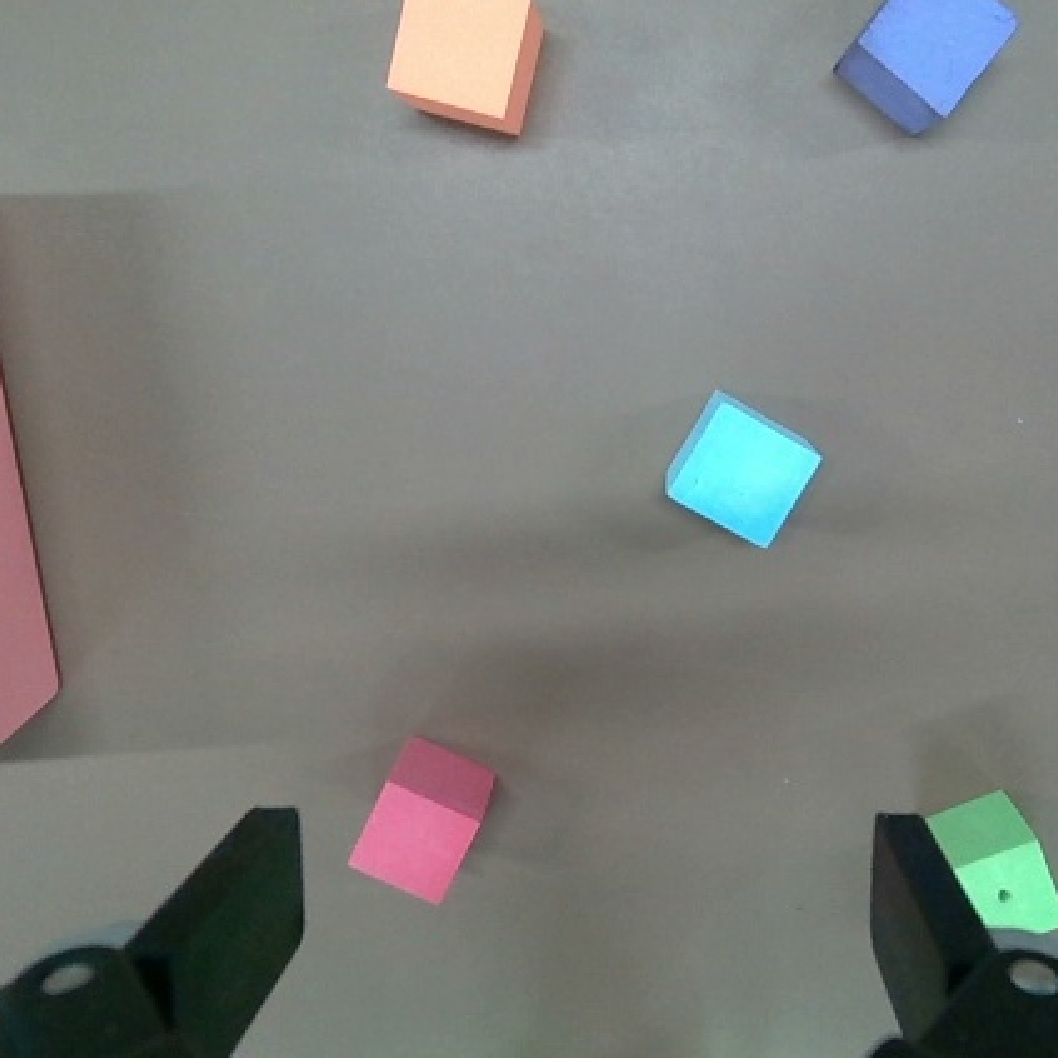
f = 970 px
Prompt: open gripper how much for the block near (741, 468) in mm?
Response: About 66 millimeters across.

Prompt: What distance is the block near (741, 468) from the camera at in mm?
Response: It's 511 millimeters away.

